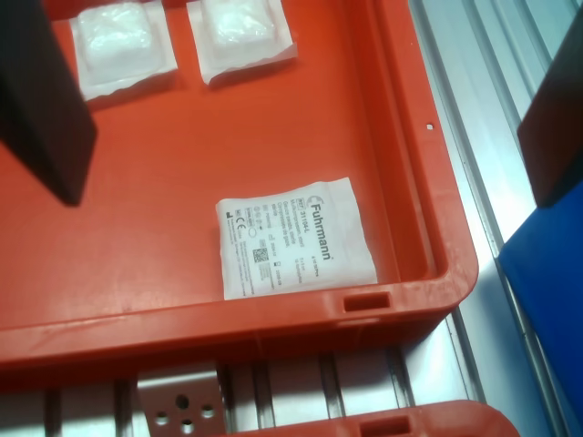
Measured in 3D, the distance from the spot at pixel 252,47 to the spot at pixel 148,177 is 0.118m.
The distance separating the spot at pixel 497,94 and the spot at pixel 444,259 is roughly 0.188m.
The estimated depth of the spot at pixel 28,263 from the camera is 0.349m.
The direct distance between the spot at pixel 365,154 and the spot at pixel 28,263 works out to 0.228m.
From the viewpoint of this photo, the spot at pixel 444,259 is 0.270m away.
As for the spot at pixel 497,94 and the spot at pixel 211,255, the farther away is the spot at pixel 497,94.
The camera depth at the spot at pixel 148,177 is 0.374m.
In this image, the depth of the spot at pixel 252,47 is roughly 0.395m.
